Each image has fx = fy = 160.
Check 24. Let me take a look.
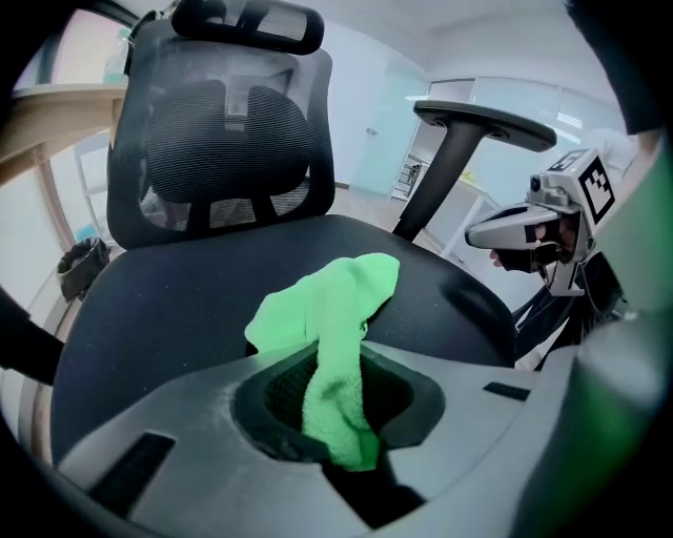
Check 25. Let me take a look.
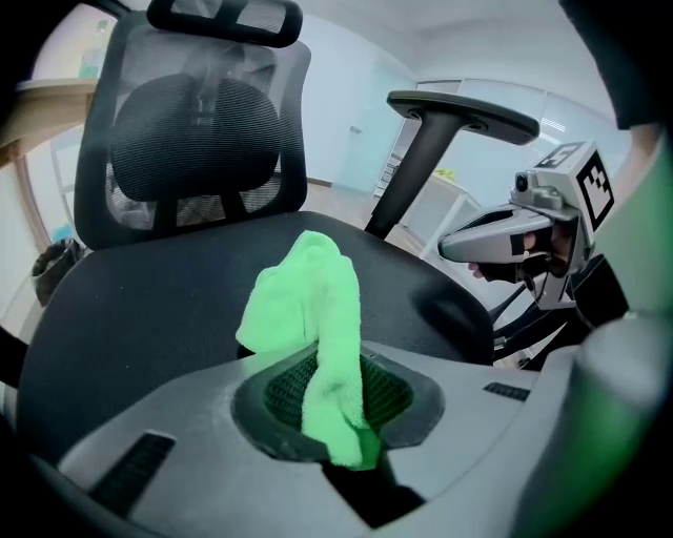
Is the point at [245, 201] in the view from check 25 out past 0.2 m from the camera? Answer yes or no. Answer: yes
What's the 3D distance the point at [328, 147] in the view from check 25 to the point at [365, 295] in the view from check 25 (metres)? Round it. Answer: 2.66
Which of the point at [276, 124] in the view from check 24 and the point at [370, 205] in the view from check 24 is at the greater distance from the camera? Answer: point at [370, 205] in the view from check 24
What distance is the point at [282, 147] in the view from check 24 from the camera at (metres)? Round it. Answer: 0.27
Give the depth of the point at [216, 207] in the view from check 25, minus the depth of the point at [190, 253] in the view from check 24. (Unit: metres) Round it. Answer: 0.11
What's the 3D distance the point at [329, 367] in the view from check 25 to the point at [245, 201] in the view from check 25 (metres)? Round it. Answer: 0.37
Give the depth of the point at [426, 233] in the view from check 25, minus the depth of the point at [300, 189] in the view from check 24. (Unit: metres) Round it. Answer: 1.64
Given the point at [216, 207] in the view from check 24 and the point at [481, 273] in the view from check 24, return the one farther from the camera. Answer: point at [481, 273] in the view from check 24
